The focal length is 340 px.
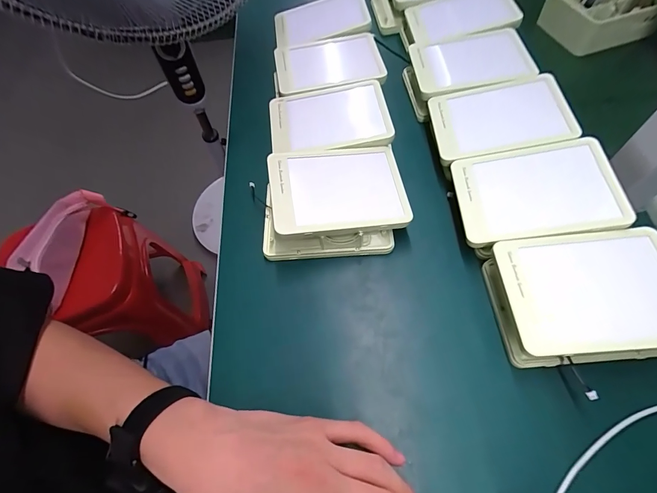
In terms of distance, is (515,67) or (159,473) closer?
(159,473)

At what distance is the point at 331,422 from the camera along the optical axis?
268 millimetres

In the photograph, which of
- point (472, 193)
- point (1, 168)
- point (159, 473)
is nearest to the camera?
point (159, 473)

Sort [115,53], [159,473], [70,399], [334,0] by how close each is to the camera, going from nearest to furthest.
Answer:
[159,473], [70,399], [334,0], [115,53]

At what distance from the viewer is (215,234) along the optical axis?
4.040 feet

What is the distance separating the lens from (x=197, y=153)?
3.225 feet

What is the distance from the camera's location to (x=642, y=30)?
492 mm

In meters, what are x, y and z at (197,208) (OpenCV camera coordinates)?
(-0.454, -0.132, 1.174)

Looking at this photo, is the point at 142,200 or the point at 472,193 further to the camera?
the point at 142,200

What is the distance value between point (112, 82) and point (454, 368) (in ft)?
2.396

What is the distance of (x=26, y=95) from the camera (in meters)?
0.979

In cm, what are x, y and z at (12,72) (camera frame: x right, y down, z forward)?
(-89.7, -49.5, 96.7)

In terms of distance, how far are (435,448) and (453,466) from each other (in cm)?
1.7

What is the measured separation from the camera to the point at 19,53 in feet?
2.909

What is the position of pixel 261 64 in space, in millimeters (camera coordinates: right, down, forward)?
(-106, -288, 539)

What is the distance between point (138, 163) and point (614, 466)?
1235 millimetres

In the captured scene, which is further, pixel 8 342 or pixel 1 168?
pixel 1 168

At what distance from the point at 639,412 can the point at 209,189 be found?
111.3cm

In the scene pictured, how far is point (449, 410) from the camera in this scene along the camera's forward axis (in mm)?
281

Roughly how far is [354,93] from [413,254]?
21.9cm

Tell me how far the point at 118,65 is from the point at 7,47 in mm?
596

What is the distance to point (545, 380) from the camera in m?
0.283

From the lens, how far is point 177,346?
0.544 metres
